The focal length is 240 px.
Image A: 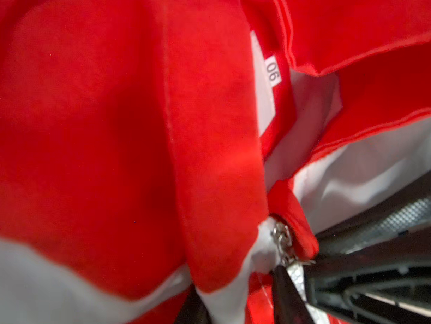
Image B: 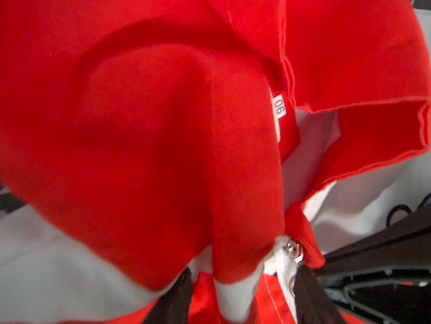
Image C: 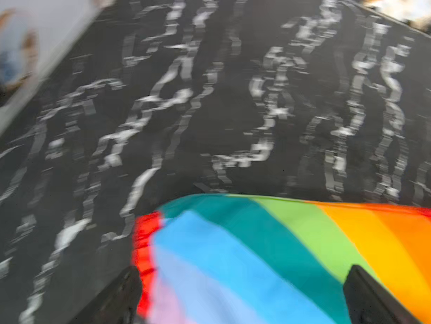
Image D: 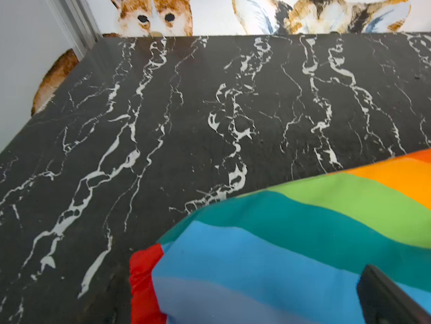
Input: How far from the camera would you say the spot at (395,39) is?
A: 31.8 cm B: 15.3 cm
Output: A: 31.8 cm
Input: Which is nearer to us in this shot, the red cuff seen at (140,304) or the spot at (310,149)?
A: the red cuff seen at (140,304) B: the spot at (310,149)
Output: A: the red cuff seen at (140,304)
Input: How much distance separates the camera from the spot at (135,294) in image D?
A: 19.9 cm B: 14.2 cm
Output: B: 14.2 cm
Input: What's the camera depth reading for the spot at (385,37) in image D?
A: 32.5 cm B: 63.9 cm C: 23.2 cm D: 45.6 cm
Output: A: 32.5 cm
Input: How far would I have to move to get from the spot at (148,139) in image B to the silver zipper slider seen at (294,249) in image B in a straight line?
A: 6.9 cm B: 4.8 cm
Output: A: 6.9 cm
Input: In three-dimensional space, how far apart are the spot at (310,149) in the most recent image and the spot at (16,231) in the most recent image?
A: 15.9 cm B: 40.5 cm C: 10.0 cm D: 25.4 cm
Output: D: 25.4 cm
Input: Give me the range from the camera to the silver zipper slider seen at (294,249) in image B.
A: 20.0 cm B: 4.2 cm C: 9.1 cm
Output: C: 9.1 cm
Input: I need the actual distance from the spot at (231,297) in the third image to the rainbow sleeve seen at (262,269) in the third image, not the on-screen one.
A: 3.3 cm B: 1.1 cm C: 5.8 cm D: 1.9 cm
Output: A: 3.3 cm
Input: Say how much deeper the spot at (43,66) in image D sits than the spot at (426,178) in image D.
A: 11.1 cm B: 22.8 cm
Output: B: 22.8 cm
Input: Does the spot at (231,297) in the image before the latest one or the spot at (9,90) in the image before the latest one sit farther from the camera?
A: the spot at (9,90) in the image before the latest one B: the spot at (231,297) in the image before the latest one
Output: A: the spot at (9,90) in the image before the latest one
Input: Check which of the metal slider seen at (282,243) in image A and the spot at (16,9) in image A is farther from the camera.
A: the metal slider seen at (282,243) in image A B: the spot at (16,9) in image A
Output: A: the metal slider seen at (282,243) in image A
